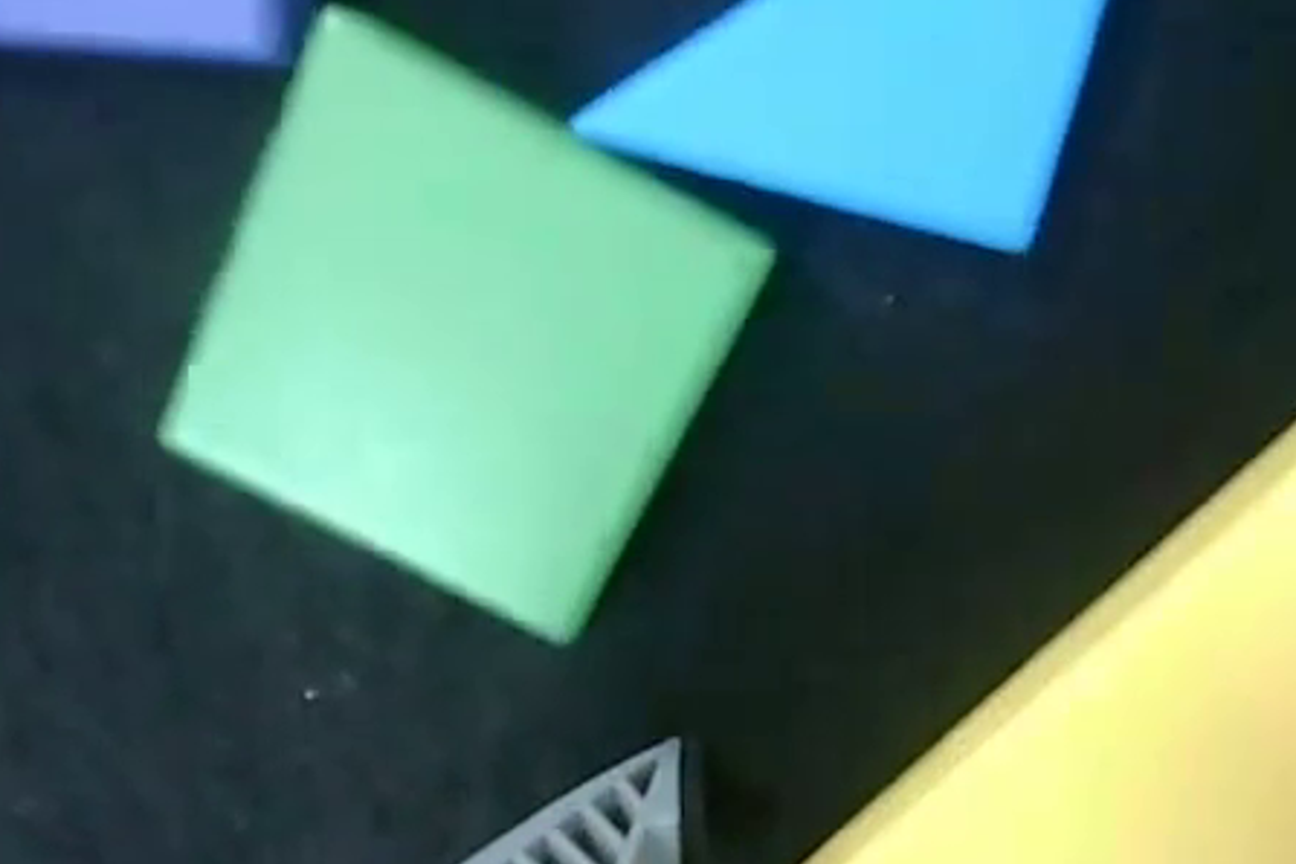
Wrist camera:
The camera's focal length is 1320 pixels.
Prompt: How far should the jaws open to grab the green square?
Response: Approximately 3.4 cm.

